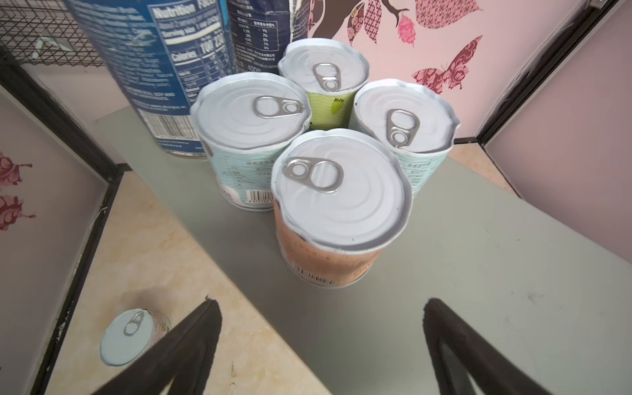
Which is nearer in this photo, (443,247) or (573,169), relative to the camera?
(443,247)

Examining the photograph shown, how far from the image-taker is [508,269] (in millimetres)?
163

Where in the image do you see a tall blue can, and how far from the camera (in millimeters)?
[160,68], 129 millimeters

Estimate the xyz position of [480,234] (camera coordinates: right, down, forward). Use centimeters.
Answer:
(12.9, 3.5, 17.7)

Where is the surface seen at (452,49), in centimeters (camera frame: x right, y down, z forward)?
(34.2, -33.1, 56.6)

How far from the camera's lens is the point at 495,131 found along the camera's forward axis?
0.778 meters

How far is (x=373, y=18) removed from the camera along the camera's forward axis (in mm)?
472

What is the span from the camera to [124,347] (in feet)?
1.127

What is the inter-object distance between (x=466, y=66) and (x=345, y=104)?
2.115ft

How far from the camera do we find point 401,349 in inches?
5.15

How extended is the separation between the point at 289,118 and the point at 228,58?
0.064 metres

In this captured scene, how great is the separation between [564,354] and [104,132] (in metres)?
0.375

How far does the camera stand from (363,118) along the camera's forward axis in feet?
0.484

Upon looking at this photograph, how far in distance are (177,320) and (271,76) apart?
0.468m

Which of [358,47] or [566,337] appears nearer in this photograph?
[566,337]

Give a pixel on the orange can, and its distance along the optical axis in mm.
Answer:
(328,252), 97 mm

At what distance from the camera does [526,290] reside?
156 millimetres

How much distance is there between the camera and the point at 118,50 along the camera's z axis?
120 millimetres

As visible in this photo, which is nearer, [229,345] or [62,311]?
[229,345]
